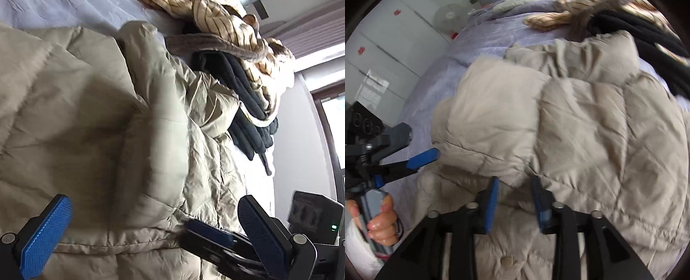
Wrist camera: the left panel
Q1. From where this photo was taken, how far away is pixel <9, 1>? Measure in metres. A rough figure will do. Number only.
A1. 0.14

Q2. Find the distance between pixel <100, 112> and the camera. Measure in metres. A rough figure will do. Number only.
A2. 0.17

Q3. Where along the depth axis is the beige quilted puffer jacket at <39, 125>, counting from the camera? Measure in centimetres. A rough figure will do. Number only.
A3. 13

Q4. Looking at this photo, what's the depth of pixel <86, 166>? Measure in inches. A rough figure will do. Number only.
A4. 6

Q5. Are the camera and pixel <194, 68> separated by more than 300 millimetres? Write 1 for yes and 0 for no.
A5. 1

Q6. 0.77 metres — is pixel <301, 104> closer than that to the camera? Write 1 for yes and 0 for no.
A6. 0

